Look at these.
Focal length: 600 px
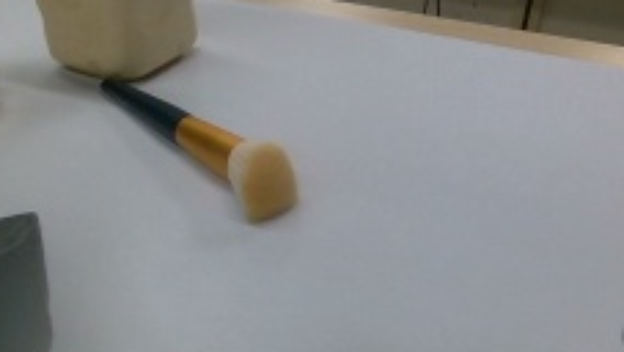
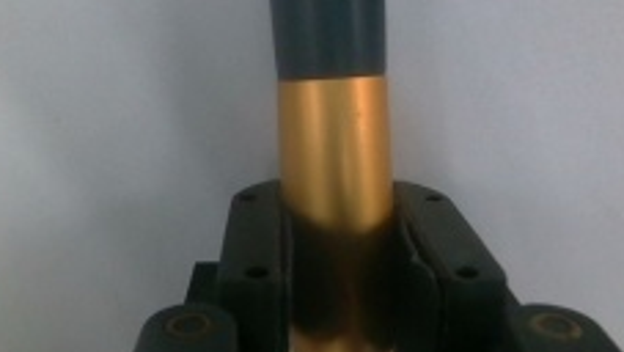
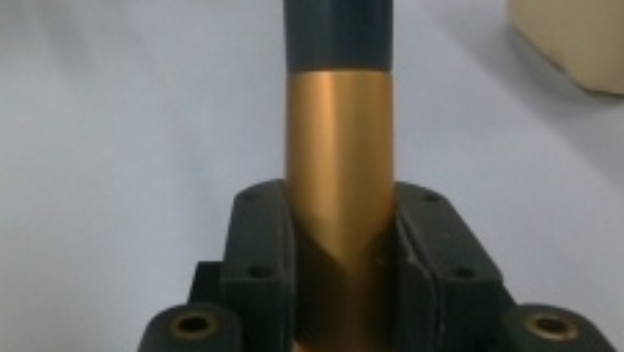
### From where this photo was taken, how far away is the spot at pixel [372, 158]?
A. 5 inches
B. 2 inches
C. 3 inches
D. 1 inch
C

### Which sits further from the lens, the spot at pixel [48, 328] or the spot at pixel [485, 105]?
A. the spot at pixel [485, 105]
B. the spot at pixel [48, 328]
A

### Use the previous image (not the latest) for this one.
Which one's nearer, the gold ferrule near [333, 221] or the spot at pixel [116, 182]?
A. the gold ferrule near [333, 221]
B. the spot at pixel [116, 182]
A

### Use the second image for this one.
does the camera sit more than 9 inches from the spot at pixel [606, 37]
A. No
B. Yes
A

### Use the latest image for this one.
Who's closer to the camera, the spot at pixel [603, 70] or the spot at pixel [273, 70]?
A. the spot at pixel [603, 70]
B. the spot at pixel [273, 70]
A

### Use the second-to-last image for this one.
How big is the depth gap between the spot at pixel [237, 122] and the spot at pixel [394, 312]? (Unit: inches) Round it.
1 inch.

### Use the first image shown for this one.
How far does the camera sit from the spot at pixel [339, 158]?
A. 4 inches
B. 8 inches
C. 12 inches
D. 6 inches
C

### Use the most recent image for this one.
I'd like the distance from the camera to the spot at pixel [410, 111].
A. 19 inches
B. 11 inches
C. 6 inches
B

